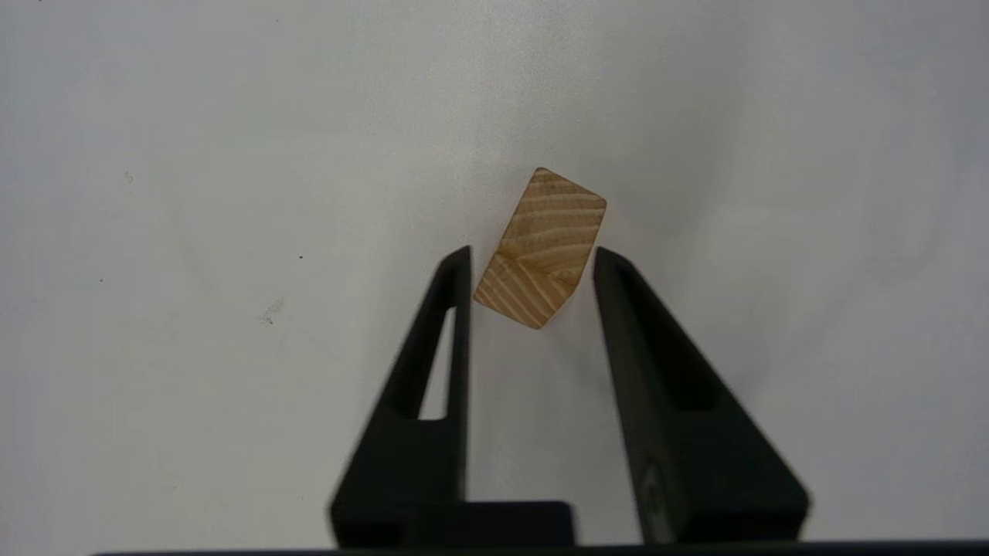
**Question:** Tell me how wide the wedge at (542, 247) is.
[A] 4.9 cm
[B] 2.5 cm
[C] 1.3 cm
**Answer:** B

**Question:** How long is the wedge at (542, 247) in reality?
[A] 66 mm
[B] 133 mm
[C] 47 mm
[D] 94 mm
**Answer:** C

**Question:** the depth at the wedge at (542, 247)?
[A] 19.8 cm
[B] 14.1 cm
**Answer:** B

